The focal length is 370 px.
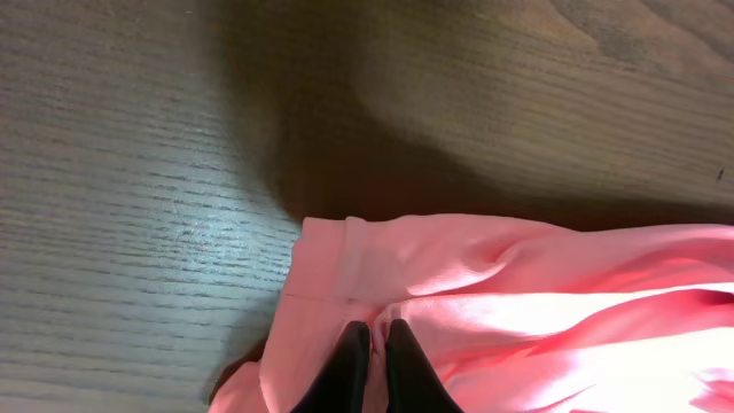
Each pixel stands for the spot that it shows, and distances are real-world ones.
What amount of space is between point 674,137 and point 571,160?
5.6 centimetres

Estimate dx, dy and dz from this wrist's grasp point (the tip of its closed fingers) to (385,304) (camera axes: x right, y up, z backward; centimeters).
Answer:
(0.7, -0.1, -3.9)

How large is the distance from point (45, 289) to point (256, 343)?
8.0cm

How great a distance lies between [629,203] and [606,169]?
25mm

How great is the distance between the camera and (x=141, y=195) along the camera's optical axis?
133 mm

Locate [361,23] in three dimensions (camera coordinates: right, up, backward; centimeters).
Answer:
(-0.3, 6.5, -13.1)

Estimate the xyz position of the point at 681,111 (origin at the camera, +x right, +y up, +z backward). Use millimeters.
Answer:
(144, 44, -170)

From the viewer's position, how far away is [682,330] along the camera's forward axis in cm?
18.3

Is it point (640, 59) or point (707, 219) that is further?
point (707, 219)

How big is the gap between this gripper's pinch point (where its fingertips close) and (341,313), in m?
0.04

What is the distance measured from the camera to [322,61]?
0.13 m

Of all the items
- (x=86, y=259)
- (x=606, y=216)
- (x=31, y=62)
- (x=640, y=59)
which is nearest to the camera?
(x=31, y=62)

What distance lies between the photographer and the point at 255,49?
0.415 feet

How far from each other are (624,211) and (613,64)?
71 mm

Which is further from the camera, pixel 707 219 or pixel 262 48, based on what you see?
pixel 707 219

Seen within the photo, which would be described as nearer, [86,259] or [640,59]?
[86,259]

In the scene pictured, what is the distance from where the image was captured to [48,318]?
14.0cm

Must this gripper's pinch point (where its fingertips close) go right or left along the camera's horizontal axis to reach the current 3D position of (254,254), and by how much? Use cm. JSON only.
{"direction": "left", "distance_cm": 4.5}

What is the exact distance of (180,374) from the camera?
0.16 meters

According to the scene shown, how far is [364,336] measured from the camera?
8.3cm

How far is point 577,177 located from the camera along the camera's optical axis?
0.554ft

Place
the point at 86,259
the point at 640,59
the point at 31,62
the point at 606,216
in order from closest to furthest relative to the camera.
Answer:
the point at 31,62 < the point at 86,259 < the point at 640,59 < the point at 606,216

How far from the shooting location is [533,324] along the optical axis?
16.0cm

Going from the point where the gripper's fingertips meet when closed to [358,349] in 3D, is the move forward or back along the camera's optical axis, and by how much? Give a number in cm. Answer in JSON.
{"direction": "back", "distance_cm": 2.0}

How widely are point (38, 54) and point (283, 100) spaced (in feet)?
0.25

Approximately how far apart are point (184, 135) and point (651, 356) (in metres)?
0.24

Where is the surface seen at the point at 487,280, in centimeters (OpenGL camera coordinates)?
(4.7, -2.9, -14.6)
